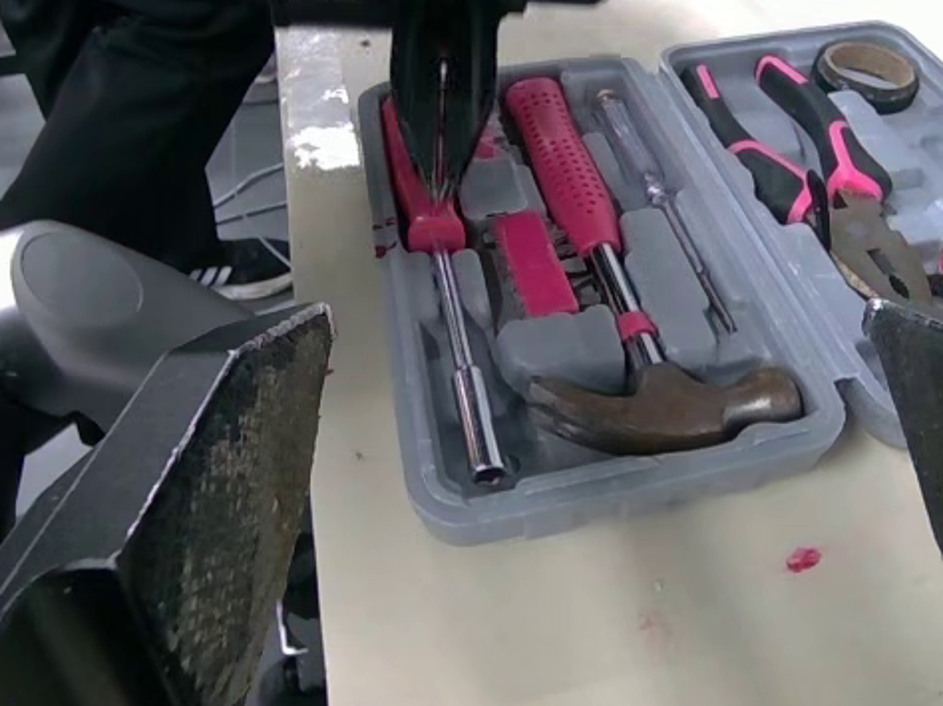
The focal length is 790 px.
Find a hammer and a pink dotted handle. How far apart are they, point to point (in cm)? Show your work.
Hammer: pixel (669, 414), depth ~ 21.2 cm
Pink dotted handle: pixel (575, 191), depth ~ 27.3 cm
Offset across the image ~ 7.0 cm
Depth offset = 27.3 - 21.2 = 6.1 cm
Distance = sqrt(offset across the image**2 + depth offset**2) = sqrt(7.0**2 + 6.1**2) = 9.3 cm
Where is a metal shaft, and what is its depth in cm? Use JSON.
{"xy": [470, 384], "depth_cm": 22.3}
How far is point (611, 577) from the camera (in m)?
0.20
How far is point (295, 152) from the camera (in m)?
0.33
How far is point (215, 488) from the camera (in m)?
0.07
